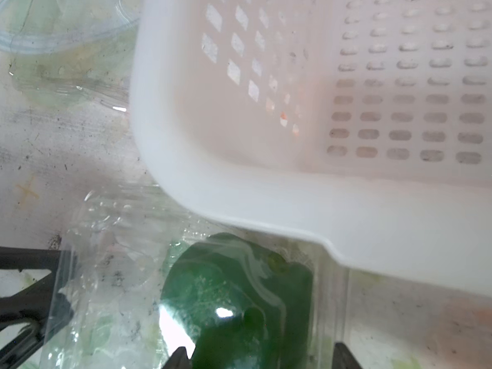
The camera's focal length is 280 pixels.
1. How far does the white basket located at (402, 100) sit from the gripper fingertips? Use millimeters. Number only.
140
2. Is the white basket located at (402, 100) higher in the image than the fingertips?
yes
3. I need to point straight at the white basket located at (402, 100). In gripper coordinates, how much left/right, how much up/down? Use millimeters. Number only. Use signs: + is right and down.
(78, -64)
